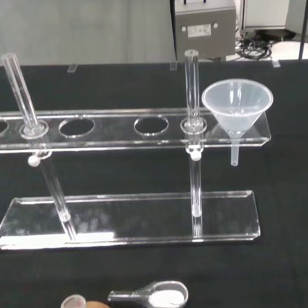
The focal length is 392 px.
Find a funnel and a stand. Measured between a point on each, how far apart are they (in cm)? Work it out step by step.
Funnel: pixel (237, 107), depth ≈ 53.3 cm
Stand: pixel (192, 96), depth ≈ 49.0 cm
Gap in the image plane ≈ 6.0 cm
Depth gap = 53.3 - 49.0 = 4.3 cm
Distance = sqrt(gap in the image plane^2 + depth gap^2) = sqrt(6.0^2 + 4.3^2) = 7.4 cm
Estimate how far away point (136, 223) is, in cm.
63.0
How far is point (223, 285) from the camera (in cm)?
54.8
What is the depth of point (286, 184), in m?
0.703
